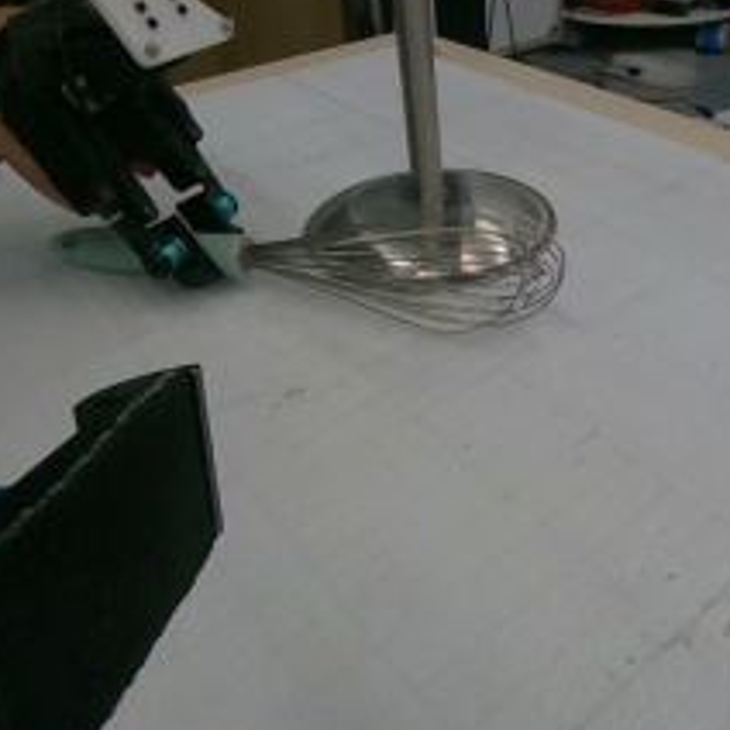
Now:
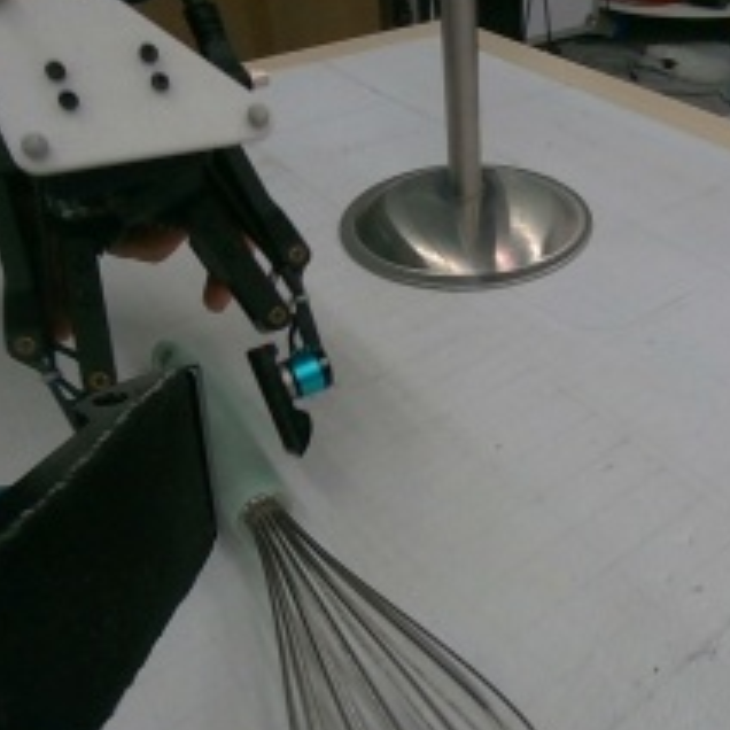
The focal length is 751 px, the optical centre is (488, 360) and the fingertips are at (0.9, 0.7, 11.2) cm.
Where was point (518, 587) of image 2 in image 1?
[489, 584]
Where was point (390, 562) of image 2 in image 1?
[360, 566]
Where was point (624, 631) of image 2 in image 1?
[598, 623]
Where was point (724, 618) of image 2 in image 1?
[698, 604]
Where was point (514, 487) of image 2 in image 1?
[484, 485]
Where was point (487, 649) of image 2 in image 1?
[459, 648]
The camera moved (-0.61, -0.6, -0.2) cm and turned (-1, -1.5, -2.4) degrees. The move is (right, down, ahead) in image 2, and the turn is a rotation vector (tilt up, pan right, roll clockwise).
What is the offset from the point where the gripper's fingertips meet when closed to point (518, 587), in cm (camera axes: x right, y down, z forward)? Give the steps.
In image 1: (489, 584)
Lens distortion: small
Without the rotation = (489, 584) rotated by (1, 1.5, 2.4) degrees = (500, 570)
Parallax in x = 500 - 518 = -18 px
Pixels from centre = 500 - 488 = 12 px
Depth = (focal length · move right - pixels from centre · move ahead) / parallax = (751 · (-0.61) - 12 · (-0.2)) / (-18) = (-458.11 - (-2.4)) / (-18) = -455.71 / (-18) = 25.3 cm
Right of the camera = (x - centre x) · depth / focal length = (518 - 488) · 25.3 / 751 = 1.0 cm
Down from the camera = (y - centre y) · depth / focal length = (587 - 360) · 25.3 / 751 = 7.6 cm
From the fingertips = (right, down, depth) - fingertips = (1.0, 7.6, 25.3) - (0.9, 0.7, 11.2) = (0.1, 6.9, 14.1) cm
Between the fingers? no
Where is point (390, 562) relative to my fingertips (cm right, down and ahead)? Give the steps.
In image 1: (360, 566)
Lens distortion: small, but there's too little parallax to triangulate reliably
Depth ≈ 25.7 cm
Right of the camera = (x - centre x) · depth / focal length = (390 - 488) · 25.7 / 751 = -3.4 cm
Down from the camera = (y - centre y) · depth / focal length = (562 - 360) · 25.7 / 751 = 6.9 cm
From the fingertips = (right, down, depth) - fingertips = (-3.4, 6.9, 25.7) - (0.9, 0.7, 11.2) = (-4.3, 6.2, 14.5) cm
Between the fingers? no
